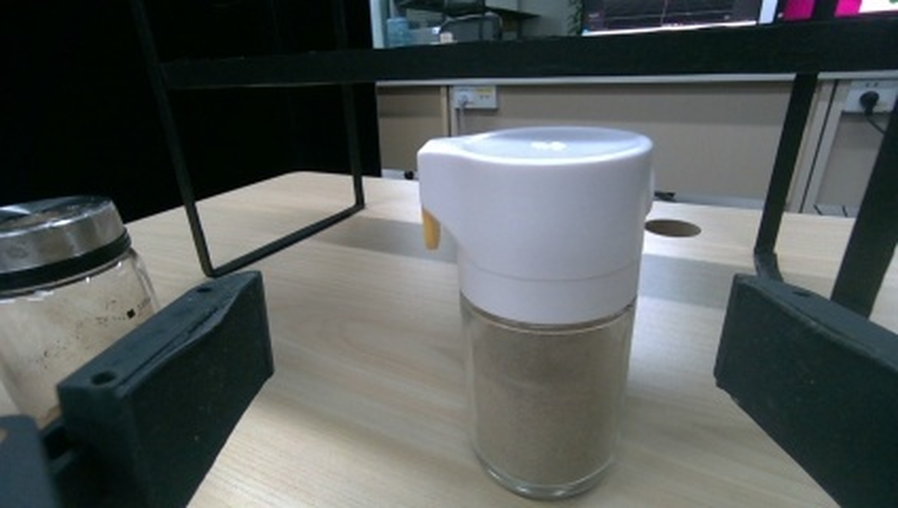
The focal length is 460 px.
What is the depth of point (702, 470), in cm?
18.5
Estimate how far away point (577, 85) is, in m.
1.568
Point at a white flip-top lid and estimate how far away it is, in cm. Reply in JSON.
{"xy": [536, 191], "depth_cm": 11.8}
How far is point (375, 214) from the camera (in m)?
0.490
